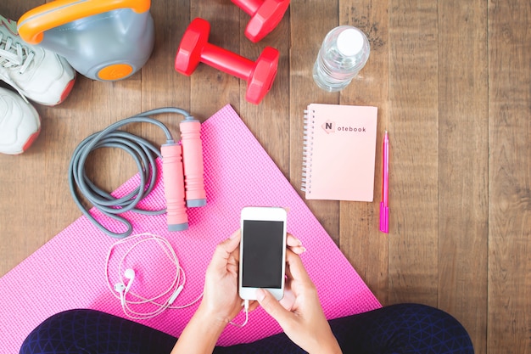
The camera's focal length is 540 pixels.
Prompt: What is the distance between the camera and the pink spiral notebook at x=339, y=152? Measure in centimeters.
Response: 83.6

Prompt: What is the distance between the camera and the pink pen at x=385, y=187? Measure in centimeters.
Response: 83.8

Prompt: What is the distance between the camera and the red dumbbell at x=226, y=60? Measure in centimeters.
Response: 79.3

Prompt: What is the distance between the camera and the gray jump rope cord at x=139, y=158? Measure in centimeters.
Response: 83.1

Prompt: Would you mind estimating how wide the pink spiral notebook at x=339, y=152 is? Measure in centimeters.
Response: 11.1

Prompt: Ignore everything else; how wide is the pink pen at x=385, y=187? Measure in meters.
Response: 0.011

